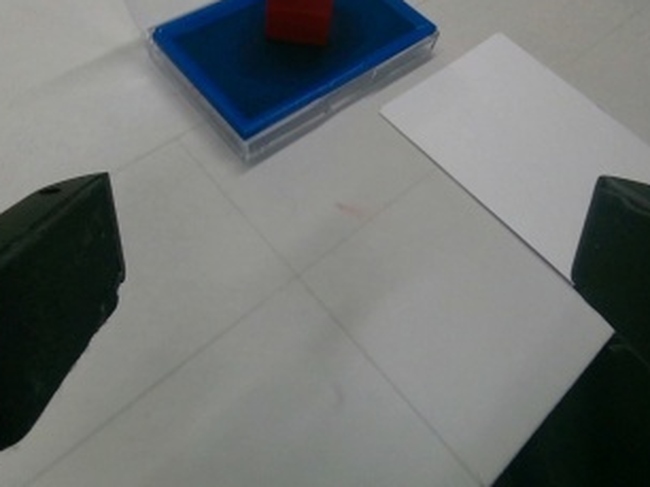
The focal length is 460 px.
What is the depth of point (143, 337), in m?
0.179
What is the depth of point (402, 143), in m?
0.237
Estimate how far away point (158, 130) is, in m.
0.225
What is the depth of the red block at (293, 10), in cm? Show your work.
Physical size ≈ 3.3 cm
Opposite edges: (266, 10), (332, 10)
Size in pixels = 332 − 266 = 66 px
Depth = focal length × physical size / size in pixels = 460 × 3.3 / 66 = 23.0 cm
